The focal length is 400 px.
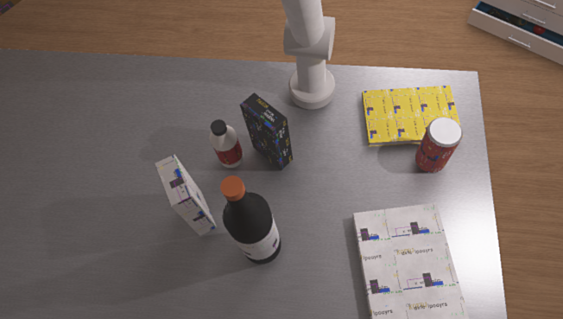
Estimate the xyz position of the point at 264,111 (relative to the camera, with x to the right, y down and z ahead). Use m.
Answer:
(-0.030, -0.089, 0.744)

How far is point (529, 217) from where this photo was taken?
1685mm

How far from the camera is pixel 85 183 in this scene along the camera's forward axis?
2.964ft

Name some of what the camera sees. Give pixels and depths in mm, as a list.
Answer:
- book [405,113]: 889 mm
- box [185,194]: 676 mm
- bottle [249,222]: 602 mm

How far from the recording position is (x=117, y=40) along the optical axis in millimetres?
2367

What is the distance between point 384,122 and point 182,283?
538 mm

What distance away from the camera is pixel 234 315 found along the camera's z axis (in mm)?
749

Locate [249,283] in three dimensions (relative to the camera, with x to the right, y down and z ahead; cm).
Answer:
(-6.1, 23.8, 77.2)

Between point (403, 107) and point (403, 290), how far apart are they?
0.40 m

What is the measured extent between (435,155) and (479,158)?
14.6cm

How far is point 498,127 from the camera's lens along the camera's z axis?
1.89m

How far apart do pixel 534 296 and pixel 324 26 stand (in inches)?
57.22

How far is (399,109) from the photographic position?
0.90 metres

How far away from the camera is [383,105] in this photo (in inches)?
35.60

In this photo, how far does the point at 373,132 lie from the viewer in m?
0.87
